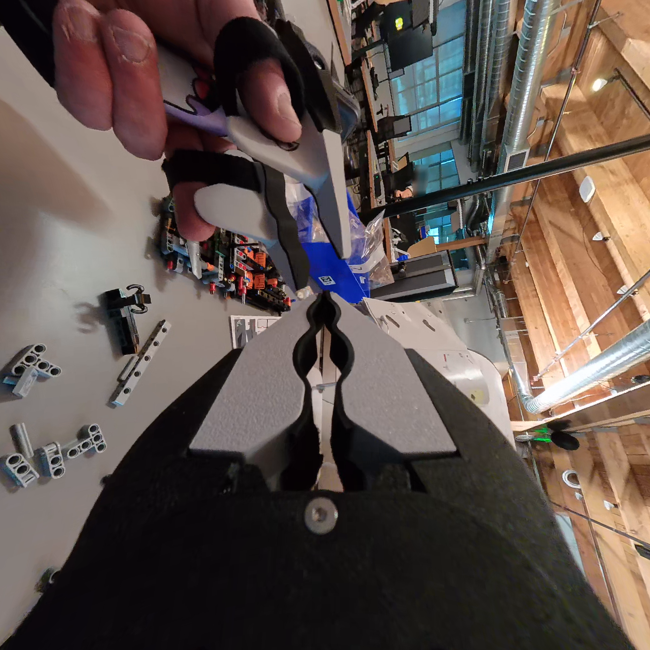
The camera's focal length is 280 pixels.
What's the range from the camera to the surface at <380, 241>? [cm] A rough figure will do. Tell me briefly.
Answer:
Roughly 61 cm.
Work out how far the surface at <315, 245> is from the camera's viewpoint. [cm] A rough figure will do. Answer in a sentence.
Answer:
I'd say 54 cm.
Check which of the surface at <238, 56> and the surface at <150, 361> is farther from the camera. Answer in a sentence.
Answer:
The surface at <150, 361> is deeper.
camera to the surface at <180, 98> distance pls
[cm] A rough figure will do. Tell me briefly.
Answer:
Depth: 14 cm.
